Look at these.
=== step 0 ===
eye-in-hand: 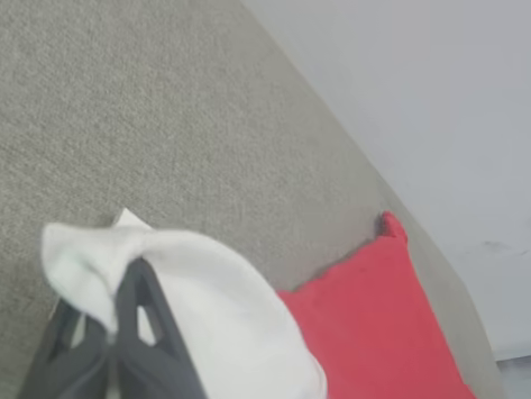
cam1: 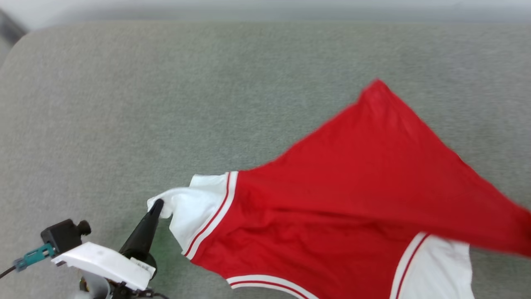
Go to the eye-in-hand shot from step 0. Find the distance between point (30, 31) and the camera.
~17.7 cm
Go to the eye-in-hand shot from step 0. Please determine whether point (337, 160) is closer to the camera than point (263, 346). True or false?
False
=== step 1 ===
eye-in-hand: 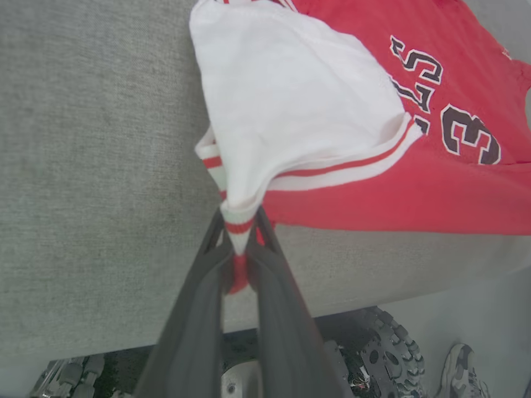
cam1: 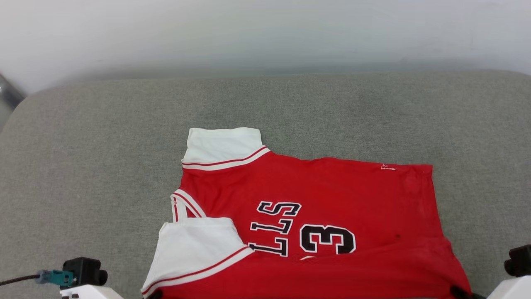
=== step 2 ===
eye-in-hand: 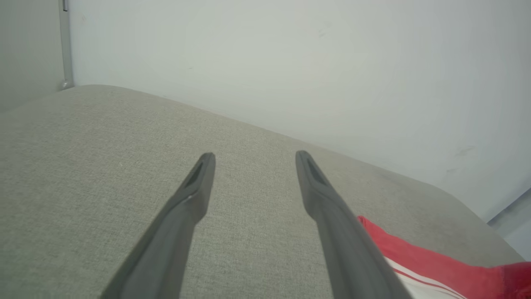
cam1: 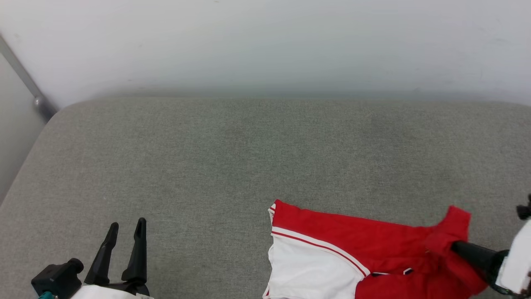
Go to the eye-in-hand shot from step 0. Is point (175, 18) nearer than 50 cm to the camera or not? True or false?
True
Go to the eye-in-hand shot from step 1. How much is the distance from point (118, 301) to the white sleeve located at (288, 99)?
~13.9 cm
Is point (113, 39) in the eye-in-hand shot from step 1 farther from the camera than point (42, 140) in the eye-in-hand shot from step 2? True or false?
False
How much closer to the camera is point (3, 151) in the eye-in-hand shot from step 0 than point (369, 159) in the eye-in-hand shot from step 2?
62.1 cm
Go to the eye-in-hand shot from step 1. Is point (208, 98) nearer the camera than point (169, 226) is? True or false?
True
